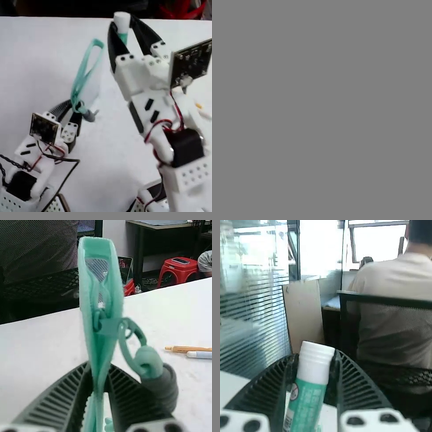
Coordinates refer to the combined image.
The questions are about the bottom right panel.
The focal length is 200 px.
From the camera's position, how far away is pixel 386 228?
2.06 metres

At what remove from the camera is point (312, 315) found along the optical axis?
147.4 cm

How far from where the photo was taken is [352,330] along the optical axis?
3.056 feet

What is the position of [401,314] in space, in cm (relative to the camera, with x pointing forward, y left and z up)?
(84.7, -31.6, 4.9)

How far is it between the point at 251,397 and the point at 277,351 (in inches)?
46.29

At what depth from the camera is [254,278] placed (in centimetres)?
102.7

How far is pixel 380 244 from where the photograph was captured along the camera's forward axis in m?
2.13

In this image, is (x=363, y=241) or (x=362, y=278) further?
(x=363, y=241)

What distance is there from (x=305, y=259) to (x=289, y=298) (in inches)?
15.09

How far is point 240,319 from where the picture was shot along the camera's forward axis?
964 mm

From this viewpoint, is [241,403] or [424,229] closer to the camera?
[241,403]

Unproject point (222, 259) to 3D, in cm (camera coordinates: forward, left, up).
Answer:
(85.6, 45.3, 28.8)

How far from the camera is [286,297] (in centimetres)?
118.6

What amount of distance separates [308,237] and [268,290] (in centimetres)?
57.1

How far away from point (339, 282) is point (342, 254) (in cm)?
28.7

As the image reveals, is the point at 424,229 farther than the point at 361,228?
No

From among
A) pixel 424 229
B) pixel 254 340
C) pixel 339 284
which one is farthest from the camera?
pixel 339 284

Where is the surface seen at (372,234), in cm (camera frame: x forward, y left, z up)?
(212.5, -48.9, 96.9)

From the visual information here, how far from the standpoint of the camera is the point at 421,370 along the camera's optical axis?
0.82m

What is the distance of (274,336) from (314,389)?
111.2 cm

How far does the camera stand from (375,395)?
91 mm

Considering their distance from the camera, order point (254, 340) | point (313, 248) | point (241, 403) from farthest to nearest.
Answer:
1. point (313, 248)
2. point (254, 340)
3. point (241, 403)

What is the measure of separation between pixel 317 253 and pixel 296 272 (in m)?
0.35
